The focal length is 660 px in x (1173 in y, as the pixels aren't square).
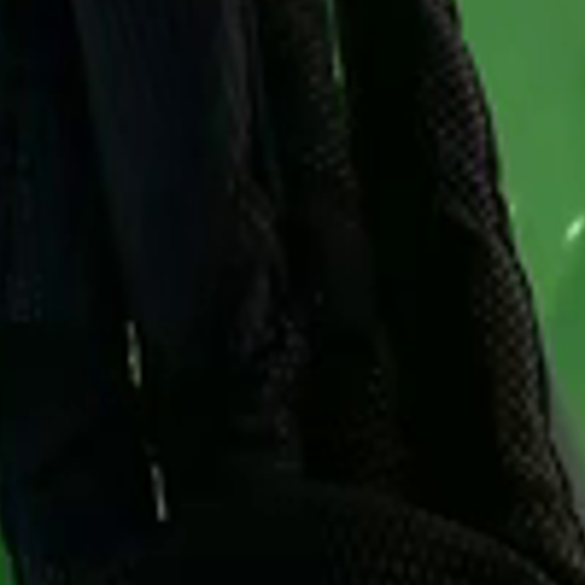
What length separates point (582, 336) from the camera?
1.355 metres

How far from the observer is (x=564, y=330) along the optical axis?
135.3 centimetres

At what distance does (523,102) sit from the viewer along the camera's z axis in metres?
1.294

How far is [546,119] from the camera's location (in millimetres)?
1300

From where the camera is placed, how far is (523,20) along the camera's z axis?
127.7 centimetres
